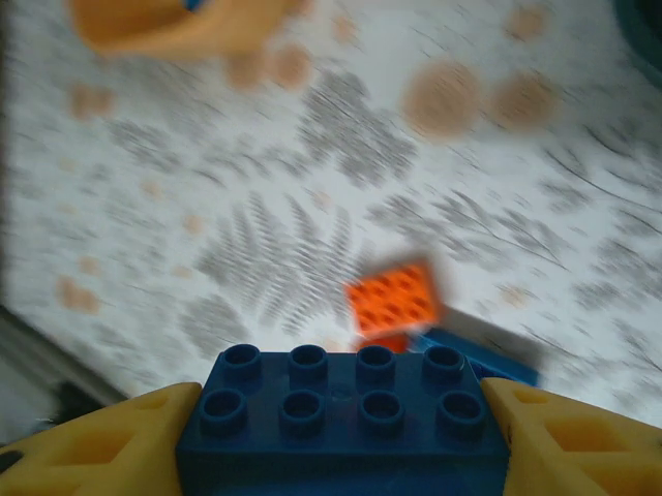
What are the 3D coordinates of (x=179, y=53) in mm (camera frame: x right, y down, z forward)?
(-103, -130, 267)

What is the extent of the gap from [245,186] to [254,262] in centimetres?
5.6

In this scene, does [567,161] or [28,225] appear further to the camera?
[28,225]

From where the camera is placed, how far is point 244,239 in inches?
11.85

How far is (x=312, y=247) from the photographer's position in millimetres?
271

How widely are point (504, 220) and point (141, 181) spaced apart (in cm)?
30.1

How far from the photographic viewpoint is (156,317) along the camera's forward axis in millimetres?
363

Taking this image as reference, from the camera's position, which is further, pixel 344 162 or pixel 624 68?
pixel 344 162

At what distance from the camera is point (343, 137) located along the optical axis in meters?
0.25

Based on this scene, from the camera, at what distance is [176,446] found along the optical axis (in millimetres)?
73

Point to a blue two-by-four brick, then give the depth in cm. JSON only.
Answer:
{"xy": [341, 398], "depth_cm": 8.4}

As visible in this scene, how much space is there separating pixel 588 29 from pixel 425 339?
0.548ft

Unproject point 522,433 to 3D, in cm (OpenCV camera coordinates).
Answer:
(3.3, 3.3, 7.1)

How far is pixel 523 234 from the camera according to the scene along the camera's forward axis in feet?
0.67

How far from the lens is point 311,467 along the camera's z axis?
0.233ft

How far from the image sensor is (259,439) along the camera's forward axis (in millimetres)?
73

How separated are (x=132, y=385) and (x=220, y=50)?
321 mm

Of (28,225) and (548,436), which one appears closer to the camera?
(548,436)
